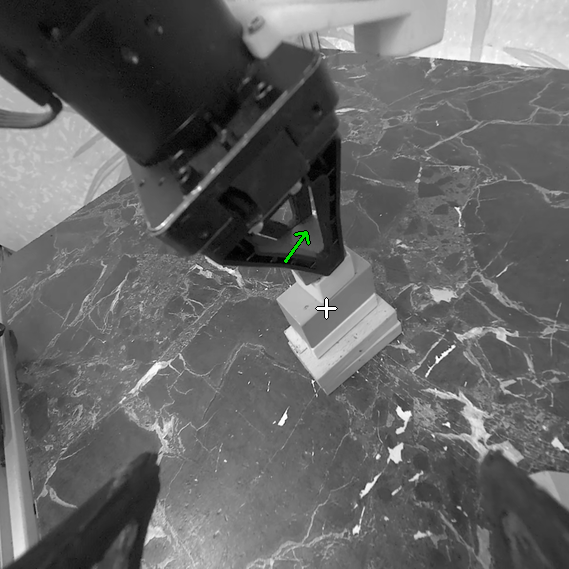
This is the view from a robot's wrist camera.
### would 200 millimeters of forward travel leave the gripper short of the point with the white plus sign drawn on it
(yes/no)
no

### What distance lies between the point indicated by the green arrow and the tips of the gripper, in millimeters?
119

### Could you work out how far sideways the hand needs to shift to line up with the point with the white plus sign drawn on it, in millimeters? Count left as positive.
-9

